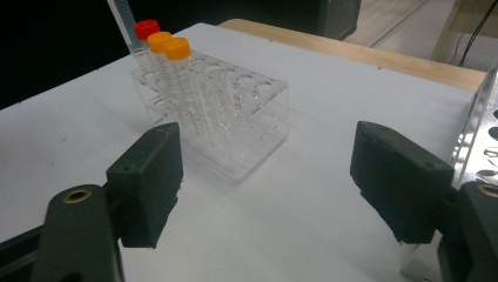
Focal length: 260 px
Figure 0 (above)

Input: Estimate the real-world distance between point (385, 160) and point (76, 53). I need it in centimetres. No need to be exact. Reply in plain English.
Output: Point (385, 160) and point (76, 53) sit about 85 cm from each other.
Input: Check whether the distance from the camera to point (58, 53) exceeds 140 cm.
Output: No
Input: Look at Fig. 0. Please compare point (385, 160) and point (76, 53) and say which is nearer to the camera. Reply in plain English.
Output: Comparing how far point (385, 160) and point (76, 53) are from the camera, the nearer is point (385, 160).
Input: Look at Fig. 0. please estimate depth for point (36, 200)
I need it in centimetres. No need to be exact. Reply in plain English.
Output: The distance between the lens and point (36, 200) is 25 cm.
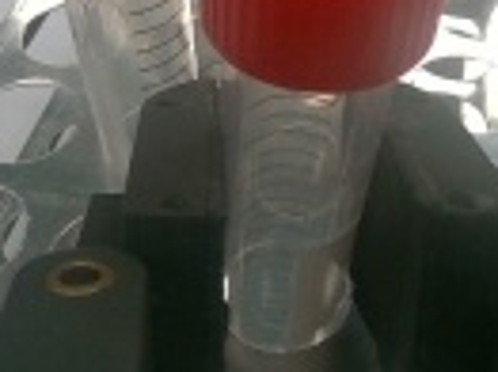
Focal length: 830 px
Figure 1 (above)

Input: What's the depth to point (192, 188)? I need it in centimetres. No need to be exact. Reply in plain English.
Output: Point (192, 188) is at a depth of 8 cm.
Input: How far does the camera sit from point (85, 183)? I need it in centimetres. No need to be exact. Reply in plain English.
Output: The range from the camera to point (85, 183) is 12 cm.
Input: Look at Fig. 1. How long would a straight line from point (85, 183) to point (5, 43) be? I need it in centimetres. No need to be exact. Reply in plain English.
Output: The vector from point (85, 183) to point (5, 43) has a length of 5 cm.
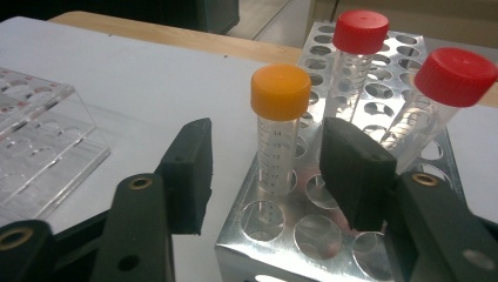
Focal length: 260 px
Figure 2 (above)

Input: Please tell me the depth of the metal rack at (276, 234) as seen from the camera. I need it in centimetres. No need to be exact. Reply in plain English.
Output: The estimated depth of the metal rack at (276, 234) from the camera is 11 cm.
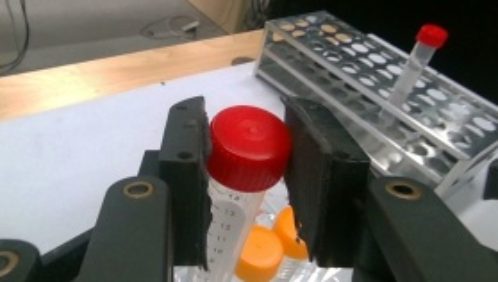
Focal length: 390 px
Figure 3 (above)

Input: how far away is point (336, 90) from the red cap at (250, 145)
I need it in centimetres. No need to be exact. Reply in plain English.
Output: Taking depth into account, the red cap at (250, 145) and point (336, 90) are 33 cm apart.
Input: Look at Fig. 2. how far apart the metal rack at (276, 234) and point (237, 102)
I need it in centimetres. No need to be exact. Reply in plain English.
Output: The distance from the metal rack at (276, 234) to point (237, 102) is 20 cm.
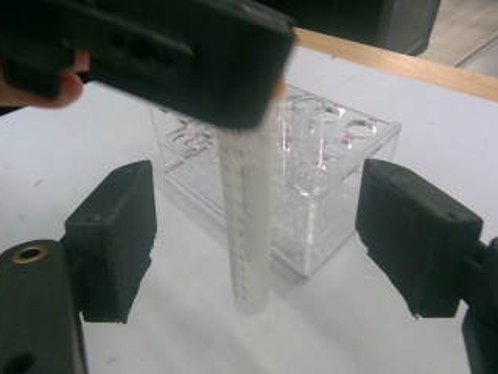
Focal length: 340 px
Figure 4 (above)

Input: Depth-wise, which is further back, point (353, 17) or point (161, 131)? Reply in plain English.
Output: Between point (353, 17) and point (161, 131), the more distant from the lens is point (353, 17).
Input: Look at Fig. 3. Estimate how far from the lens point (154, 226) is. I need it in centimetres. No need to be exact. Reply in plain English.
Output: The camera depth at point (154, 226) is 6 cm.
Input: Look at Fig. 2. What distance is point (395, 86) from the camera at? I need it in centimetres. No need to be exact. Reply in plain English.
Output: The camera depth at point (395, 86) is 18 cm.
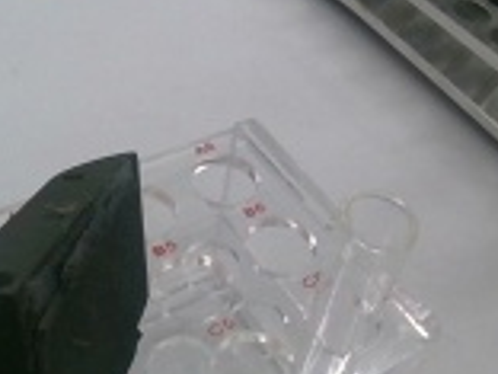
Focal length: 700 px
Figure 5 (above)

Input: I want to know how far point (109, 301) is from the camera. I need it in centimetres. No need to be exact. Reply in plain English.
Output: Point (109, 301) sits 9 cm from the camera.
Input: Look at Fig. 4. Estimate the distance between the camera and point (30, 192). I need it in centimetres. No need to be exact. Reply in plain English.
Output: The range from the camera to point (30, 192) is 28 cm.
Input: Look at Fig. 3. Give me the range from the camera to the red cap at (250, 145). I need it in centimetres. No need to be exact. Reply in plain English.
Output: The red cap at (250, 145) appears at a camera distance of 10 cm.
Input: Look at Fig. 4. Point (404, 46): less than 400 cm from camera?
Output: Yes
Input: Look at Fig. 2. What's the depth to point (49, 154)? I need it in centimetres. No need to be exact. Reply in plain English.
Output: The camera is separated from point (49, 154) by 19 cm.
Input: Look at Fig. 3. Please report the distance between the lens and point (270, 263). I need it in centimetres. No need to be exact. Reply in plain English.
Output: Judging by eye, point (270, 263) is 15 cm from the camera.
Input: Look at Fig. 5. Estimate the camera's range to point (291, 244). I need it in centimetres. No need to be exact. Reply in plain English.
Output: Seen from the camera, point (291, 244) lies at a depth of 17 cm.
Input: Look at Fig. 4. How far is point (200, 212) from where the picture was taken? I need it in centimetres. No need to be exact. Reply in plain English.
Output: Point (200, 212) appears at a camera distance of 25 cm.
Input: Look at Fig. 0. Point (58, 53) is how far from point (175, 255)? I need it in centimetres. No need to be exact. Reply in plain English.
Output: A straight line from point (175, 255) to point (58, 53) would be 72 cm long.
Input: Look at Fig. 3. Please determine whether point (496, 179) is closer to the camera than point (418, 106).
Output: Yes
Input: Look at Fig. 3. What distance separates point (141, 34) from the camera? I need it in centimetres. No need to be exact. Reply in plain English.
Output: Seen from the camera, point (141, 34) lies at a depth of 195 cm.
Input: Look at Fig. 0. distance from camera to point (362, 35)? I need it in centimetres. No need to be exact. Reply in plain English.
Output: The distance from the camera to point (362, 35) is 204 cm.
